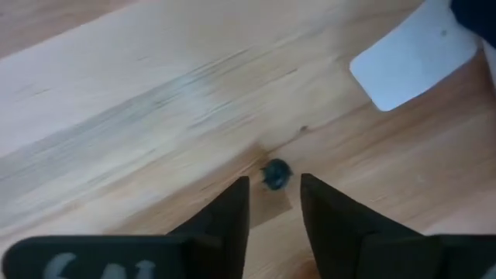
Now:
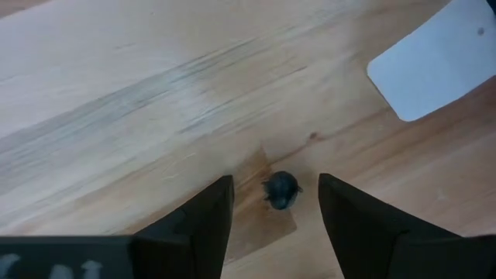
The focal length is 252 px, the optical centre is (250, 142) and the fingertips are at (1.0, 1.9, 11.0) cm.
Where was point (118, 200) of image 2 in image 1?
[141, 185]
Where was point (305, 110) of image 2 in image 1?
[296, 106]
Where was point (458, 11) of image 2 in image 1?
[423, 17]
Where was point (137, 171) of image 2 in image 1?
[156, 161]
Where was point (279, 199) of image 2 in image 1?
[274, 182]
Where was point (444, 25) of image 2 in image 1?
[414, 28]
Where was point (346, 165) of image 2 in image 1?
[333, 152]
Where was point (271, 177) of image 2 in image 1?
[268, 164]
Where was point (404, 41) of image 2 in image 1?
[380, 43]
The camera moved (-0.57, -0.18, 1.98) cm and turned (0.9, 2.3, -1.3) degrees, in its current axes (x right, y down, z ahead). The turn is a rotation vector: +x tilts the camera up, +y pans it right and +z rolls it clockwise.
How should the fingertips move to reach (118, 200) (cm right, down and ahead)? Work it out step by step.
In image 1: (141, 185)
Lens distortion: small
Corrected for the turn = (141, 185) rotated by (-0.9, -2.3, 1.3) degrees = (127, 187)
Parallax in y = 187 − 200 = -13 px
Pixels from centre = 187 − 142 = 45 px
Depth = (focal length × move down − pixels from centre × move ahead) ÷ parallax = (252 × (-0.18) − 45 × 1.98) ÷ (-13) = (-45.36 − 89.1) ÷ (-13) = -134.46 ÷ (-13) = 10.3 cm
Right of the camera = (x − centre x) × depth ÷ focal length = (118 − 250) × 10.3 ÷ 252 = -5.4 cm
Down from the camera = (y − centre y) × depth ÷ focal length = (200 − 142) × 10.3 ÷ 252 = 2.4 cm
From the fingertips = (right, down, depth) − fingertips = (-5.4, 2.4, 10.3) − (1.0, 1.9, 11.0) = (-6.4, 0.5, -0.7) cm
Between the fingers? no
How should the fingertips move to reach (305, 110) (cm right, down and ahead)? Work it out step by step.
In image 1: (296, 106)
Lens distortion: small
Corrected for the turn = (296, 106) rotated by (-0.9, -2.3, 1.3) degrees = (286, 111)
Parallax in x = 286 − 305 = -19 px
Pixels from centre = 286 − 250 = 36 px
Depth = (focal length × move right − pixels from centre × move ahead) ÷ parallax = (252 × (-0.57) − 36 × 1.98) ÷ (-19) = (-143.64 − 71.28) ÷ (-19) = -214.92 ÷ (-19) = 11.3 cm
Right of the camera = (x − centre x) × depth ÷ focal length = (305 − 250) × 11.3 ÷ 252 = 2.5 cm
Down from the camera = (y − centre y) × depth ÷ focal length = (110 − 142) × 11.3 ÷ 252 = -1.4 cm
From the fingertips = (right, down, depth) − fingertips = (2.5, -1.4, 11.3) − (1.0, 1.9, 11.0) = (1.5, -3.3, 0.3) cm
Between the fingers? no
